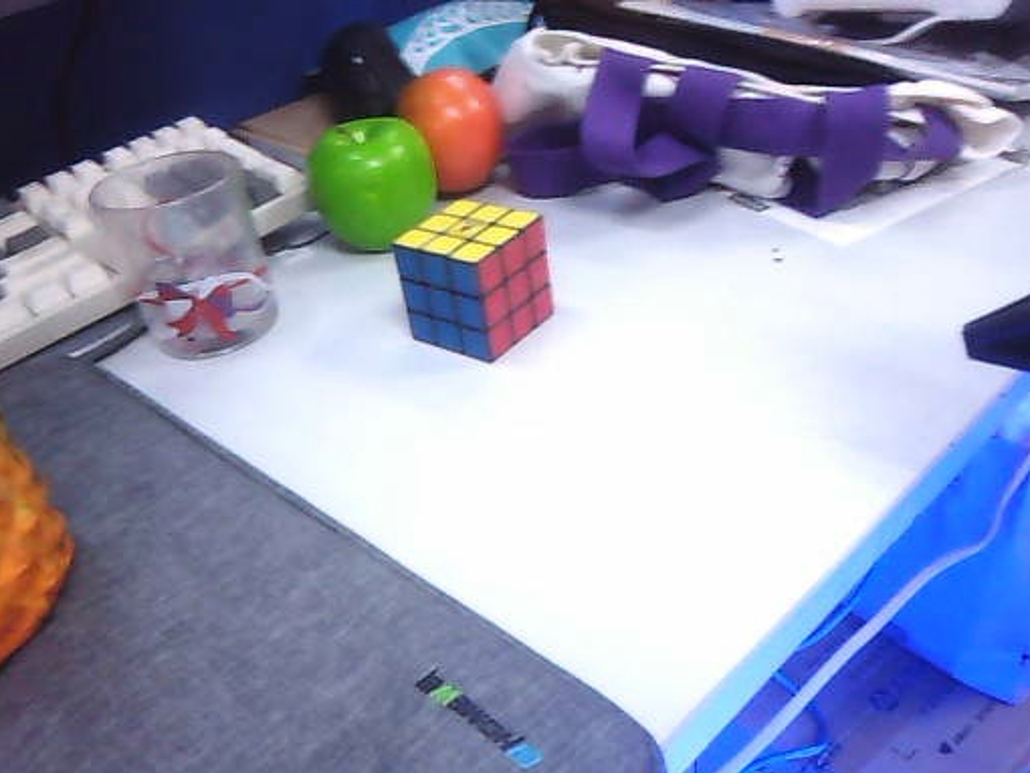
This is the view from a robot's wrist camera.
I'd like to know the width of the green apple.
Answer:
3.0 in
